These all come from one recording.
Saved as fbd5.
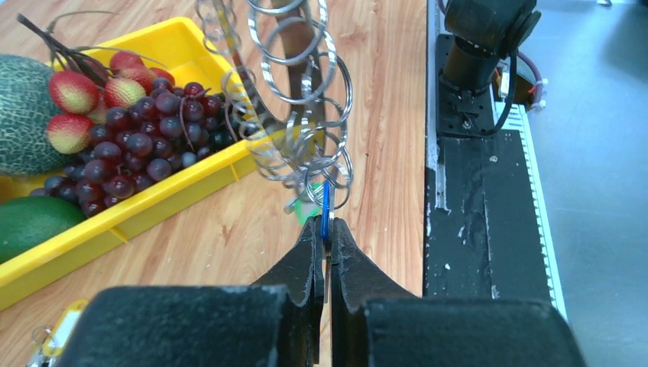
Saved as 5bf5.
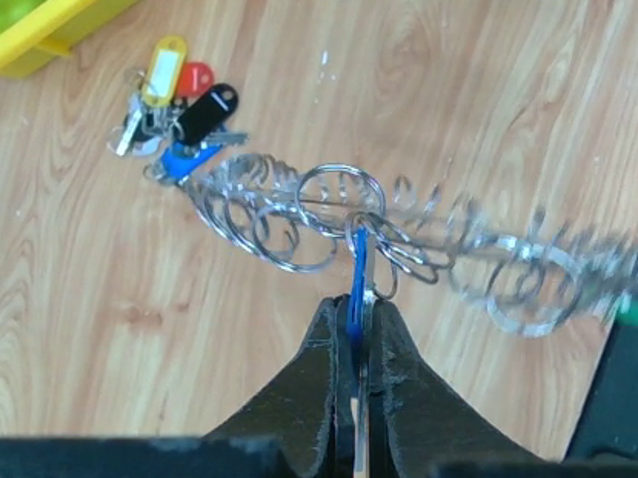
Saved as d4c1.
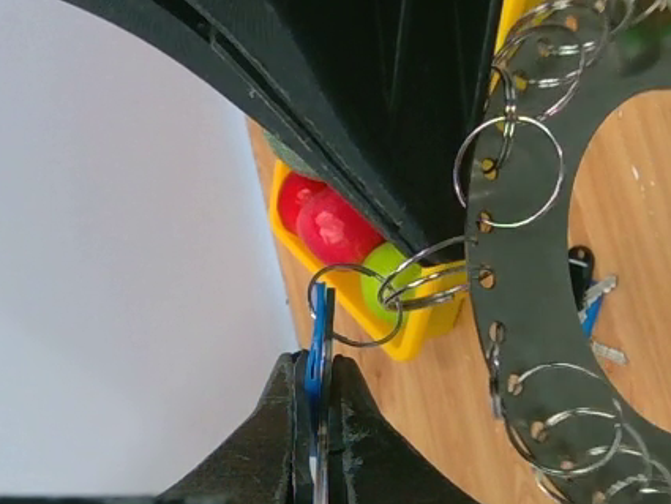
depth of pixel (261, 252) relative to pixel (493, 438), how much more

0.30 m

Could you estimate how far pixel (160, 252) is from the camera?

0.81 m

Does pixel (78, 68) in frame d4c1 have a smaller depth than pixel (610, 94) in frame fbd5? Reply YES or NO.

NO

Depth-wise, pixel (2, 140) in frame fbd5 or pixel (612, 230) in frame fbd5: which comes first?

pixel (2, 140) in frame fbd5

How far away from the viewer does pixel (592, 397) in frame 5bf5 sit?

0.37 m

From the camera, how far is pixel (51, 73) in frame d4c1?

0.79 m

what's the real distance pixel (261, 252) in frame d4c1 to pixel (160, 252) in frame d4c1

0.13 m

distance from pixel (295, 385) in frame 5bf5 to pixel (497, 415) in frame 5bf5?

0.33 m

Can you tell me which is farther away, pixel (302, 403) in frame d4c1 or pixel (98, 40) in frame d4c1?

pixel (98, 40) in frame d4c1

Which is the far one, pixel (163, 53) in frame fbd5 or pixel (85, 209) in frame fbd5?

pixel (163, 53) in frame fbd5

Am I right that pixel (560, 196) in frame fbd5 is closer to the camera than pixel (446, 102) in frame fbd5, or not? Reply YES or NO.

YES

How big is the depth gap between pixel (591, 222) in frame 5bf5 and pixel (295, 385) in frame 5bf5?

0.28 m

